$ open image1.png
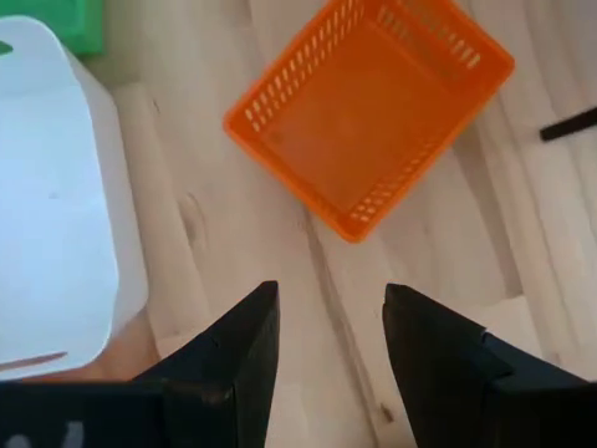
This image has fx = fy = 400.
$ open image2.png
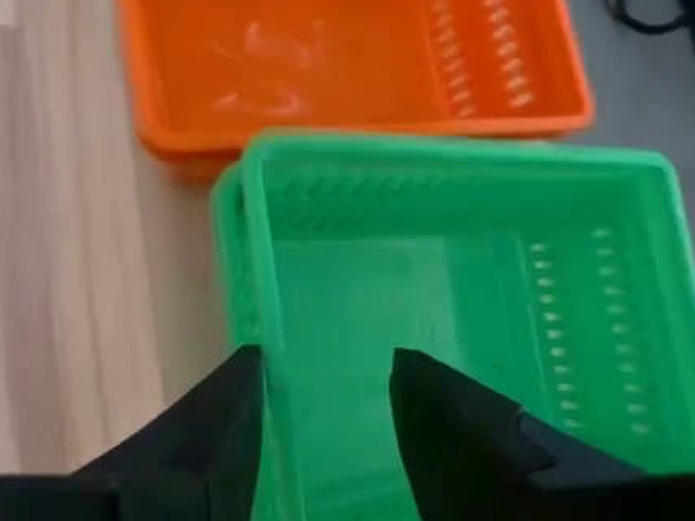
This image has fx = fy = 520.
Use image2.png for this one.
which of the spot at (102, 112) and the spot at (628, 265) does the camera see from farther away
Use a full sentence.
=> Of the spot at (102, 112) and the spot at (628, 265), the camera is farther from the spot at (102, 112).
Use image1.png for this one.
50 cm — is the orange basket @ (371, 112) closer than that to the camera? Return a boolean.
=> true
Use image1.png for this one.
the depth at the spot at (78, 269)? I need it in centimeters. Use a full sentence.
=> The photo places the spot at (78, 269) at a depth of 29.7 cm.
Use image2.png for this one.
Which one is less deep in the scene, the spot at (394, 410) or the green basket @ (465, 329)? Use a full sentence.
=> Between the green basket @ (465, 329) and the spot at (394, 410), the nearer to the camera turns out to be the spot at (394, 410).
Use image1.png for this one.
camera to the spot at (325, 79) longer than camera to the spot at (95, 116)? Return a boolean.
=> true
